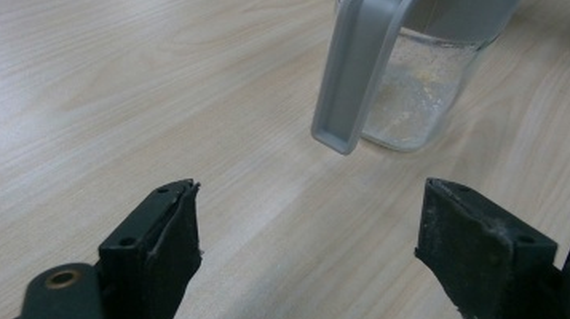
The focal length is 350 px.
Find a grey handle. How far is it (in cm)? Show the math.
Pixel: (376, 8)
Endpoints: (330, 44), (383, 68)
Size in pixels = √((383 - 330)² + (68 - 44)²) = 58 px
Actual size ≈ 2.2 cm
Distance from the camera = focal length × actual size / size in pixels = 350 × 2.2 / 58 = 13.3 cm
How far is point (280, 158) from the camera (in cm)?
18.3
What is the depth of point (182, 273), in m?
0.085
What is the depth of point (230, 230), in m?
0.154
